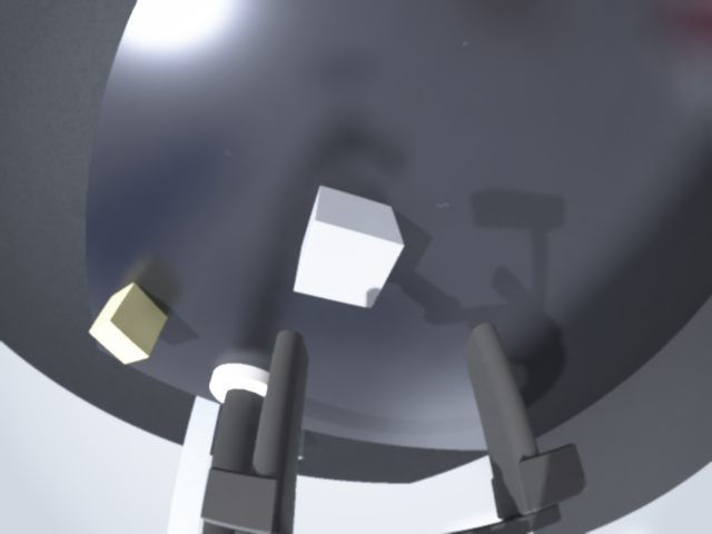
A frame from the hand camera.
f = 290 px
At what distance from the camera does the spot at pixel (407, 36) appear? Tell me briefly.
Roughly 12.2 cm from the viewpoint.
How far is the block @ (129, 325) from the cube @ (347, 248)? Tell me briefly.
Just about 20.9 cm.
Which object has the greater depth, the cube @ (347, 248) or the block @ (129, 325)? Answer in a sentence.
I think the block.
Let me know the depth of the spot at pixel (195, 424). Answer in a sentence.
It's 146.9 cm away.
Quick one: how much further out is the spot at pixel (36, 270) than the spot at pixel (672, 306)? Tell me briefly.
83.7 cm farther.
I'm trying to figure out if the spot at pixel (549, 228) or the spot at pixel (350, 23) is closer to the camera. Which? Answer in a sentence.
I'd say the spot at pixel (350, 23).
How far off is the spot at pixel (36, 270) from the spot at pixel (672, 306)? Tell me briefly.
Around 296.3 cm.
Estimate the camera's range to the spot at pixel (280, 42). Tell me briefly.
12.1 cm or so.
